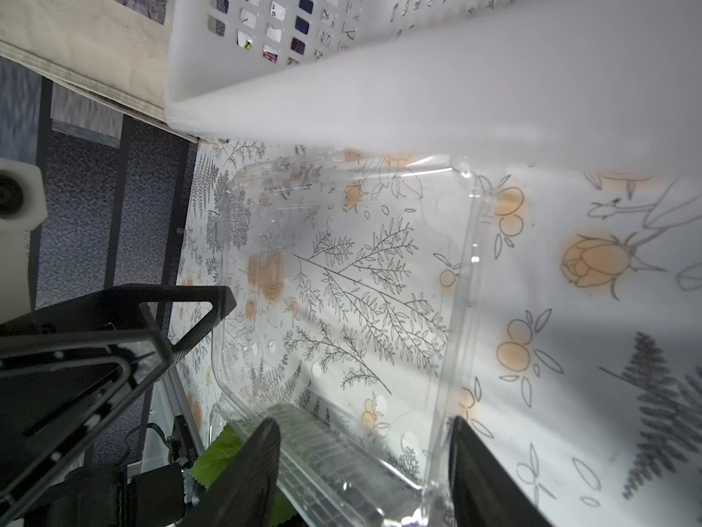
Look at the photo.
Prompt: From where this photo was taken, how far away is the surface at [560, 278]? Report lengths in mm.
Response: Somewhere near 109 millimeters.

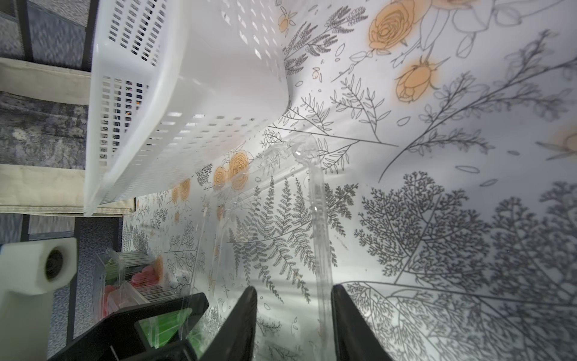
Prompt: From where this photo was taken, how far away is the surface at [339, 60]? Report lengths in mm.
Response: Somewhere near 146 millimeters.

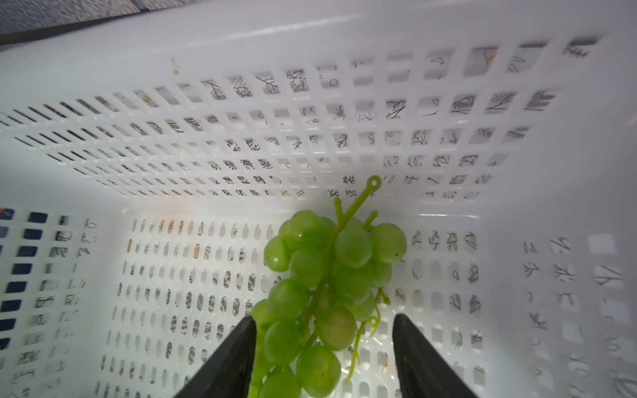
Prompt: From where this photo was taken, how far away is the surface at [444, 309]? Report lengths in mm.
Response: Somewhere near 124 millimeters.

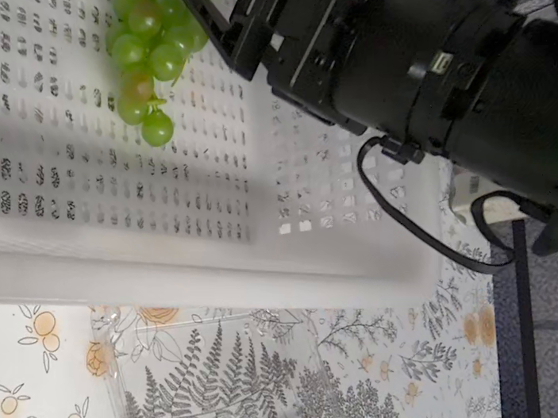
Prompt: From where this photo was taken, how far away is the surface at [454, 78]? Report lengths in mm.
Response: Somewhere near 240 millimeters.

